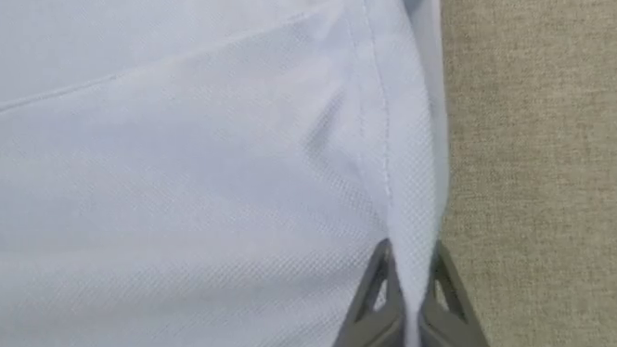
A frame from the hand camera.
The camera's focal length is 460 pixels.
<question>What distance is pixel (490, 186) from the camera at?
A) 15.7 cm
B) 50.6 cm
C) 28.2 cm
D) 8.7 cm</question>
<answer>A</answer>
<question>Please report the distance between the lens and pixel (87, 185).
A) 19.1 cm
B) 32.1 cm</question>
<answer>A</answer>
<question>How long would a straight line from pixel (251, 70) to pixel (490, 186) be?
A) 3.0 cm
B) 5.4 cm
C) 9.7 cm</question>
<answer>C</answer>
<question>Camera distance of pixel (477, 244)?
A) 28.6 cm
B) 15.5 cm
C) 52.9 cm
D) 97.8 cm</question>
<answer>B</answer>
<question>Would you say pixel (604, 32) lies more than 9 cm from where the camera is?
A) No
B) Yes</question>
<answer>B</answer>
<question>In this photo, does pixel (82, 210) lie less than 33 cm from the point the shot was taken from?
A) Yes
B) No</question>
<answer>A</answer>
